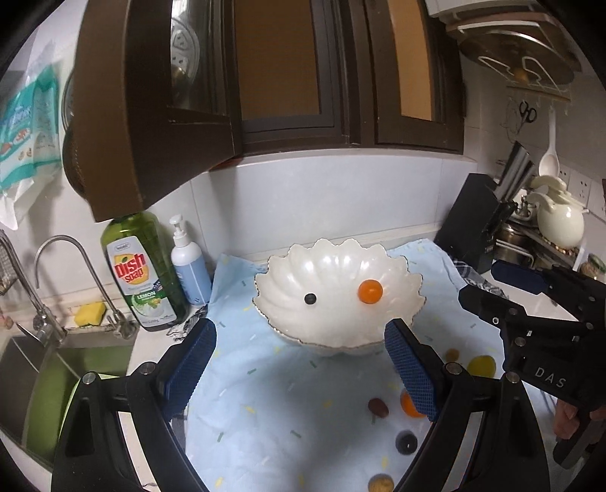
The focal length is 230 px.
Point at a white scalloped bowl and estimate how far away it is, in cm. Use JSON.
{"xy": [333, 273], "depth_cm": 48.2}
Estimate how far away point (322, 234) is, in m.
0.51
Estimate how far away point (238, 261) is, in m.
0.47
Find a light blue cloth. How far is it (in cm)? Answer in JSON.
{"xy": [273, 397], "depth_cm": 26.9}
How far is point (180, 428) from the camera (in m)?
0.22
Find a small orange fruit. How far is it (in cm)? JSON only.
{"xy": [370, 290], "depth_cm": 39.5}
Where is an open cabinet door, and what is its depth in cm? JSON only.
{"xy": [152, 106], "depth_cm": 11.8}
